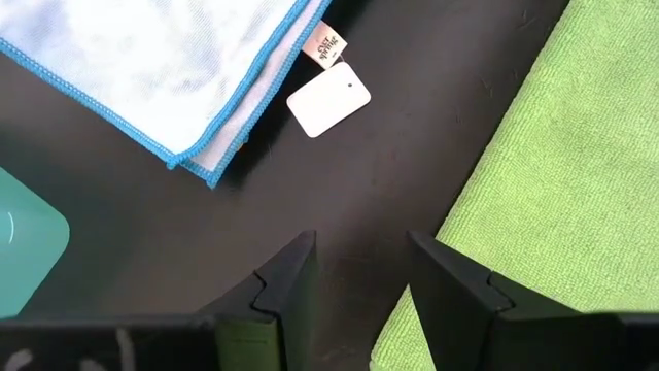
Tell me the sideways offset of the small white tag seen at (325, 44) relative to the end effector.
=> Left: 0.6 in.
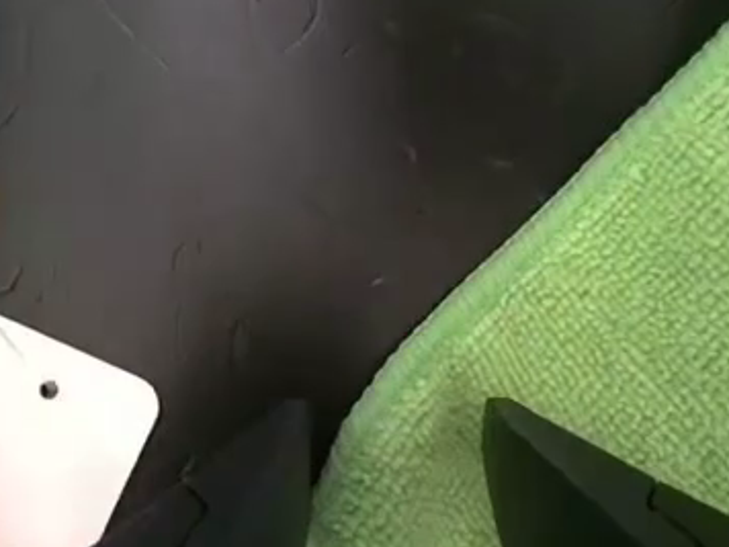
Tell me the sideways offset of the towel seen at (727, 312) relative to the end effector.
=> Right: 2.2 in.
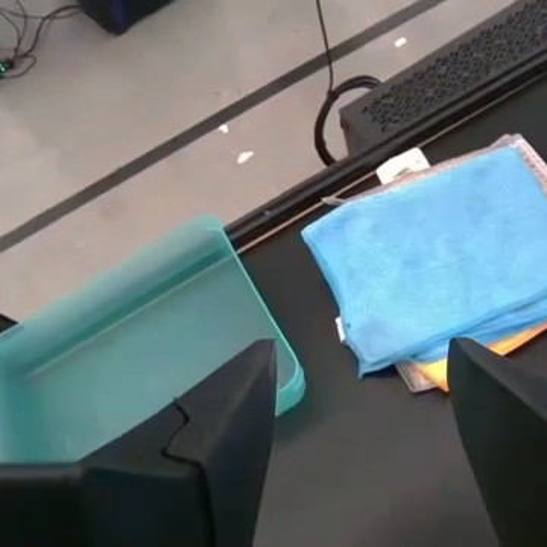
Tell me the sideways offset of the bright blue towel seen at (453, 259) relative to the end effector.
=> Right: 3.9 in.
